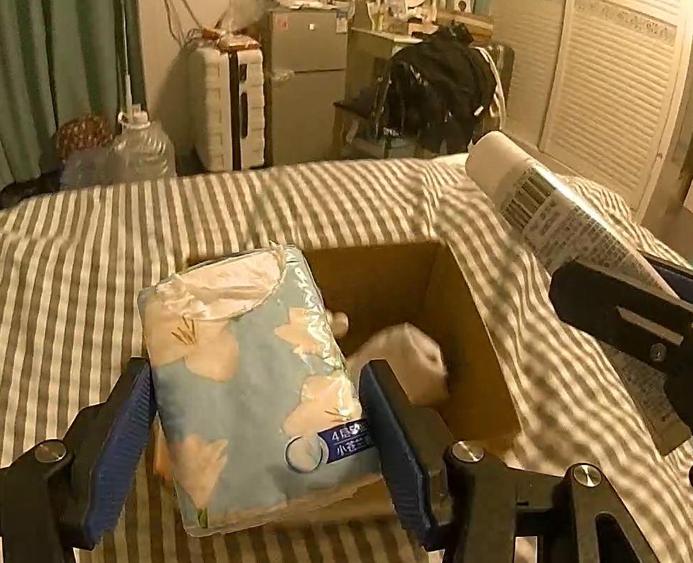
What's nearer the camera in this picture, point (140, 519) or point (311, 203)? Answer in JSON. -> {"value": "point (140, 519)"}
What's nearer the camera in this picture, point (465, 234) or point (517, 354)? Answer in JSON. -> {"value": "point (517, 354)"}
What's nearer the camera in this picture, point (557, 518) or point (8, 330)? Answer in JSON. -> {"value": "point (557, 518)"}
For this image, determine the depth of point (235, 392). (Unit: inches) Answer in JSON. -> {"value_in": 3.9}
